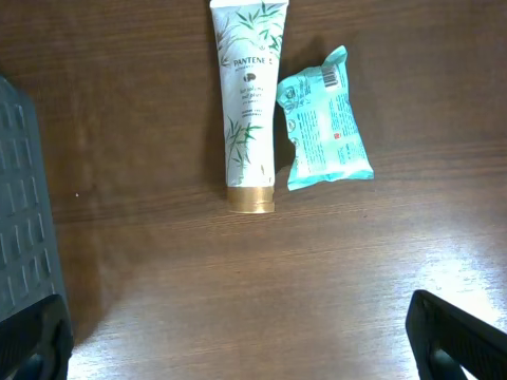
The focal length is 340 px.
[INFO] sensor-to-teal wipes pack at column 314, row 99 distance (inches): 13
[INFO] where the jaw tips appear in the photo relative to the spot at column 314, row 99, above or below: below
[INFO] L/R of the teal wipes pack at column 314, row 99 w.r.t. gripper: right
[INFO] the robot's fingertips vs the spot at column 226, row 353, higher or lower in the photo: higher
